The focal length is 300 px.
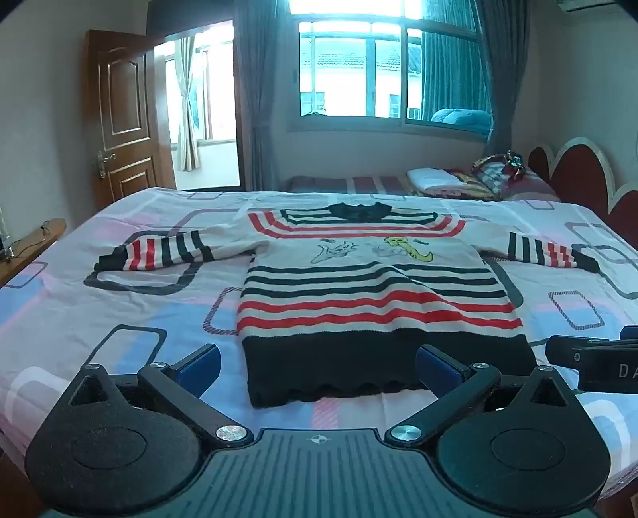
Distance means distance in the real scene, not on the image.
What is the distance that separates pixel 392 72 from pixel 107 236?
2327 mm

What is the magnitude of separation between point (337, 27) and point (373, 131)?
0.964 metres

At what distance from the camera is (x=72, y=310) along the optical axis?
42.8 cm

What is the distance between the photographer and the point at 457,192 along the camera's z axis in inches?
62.68

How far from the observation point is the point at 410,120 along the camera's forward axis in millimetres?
2065

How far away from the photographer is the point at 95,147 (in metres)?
1.466

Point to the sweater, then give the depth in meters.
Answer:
(370, 287), 0.488 meters

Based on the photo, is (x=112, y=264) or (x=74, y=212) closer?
(x=112, y=264)

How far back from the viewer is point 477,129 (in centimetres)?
206.8

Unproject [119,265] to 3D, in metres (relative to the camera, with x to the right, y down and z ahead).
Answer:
(-0.441, -0.025, 0.552)

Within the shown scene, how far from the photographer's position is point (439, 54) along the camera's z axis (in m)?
2.539

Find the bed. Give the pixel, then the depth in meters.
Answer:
[80,311], 0.430 meters

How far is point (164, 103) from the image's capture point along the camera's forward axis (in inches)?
81.94

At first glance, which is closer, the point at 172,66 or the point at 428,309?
the point at 428,309

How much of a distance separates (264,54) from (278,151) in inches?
31.43

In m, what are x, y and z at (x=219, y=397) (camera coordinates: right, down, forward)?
(-0.117, 0.142, 0.317)

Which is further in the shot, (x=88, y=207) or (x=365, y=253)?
(x=88, y=207)

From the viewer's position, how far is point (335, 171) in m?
2.261

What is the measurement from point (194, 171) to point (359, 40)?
9.035ft
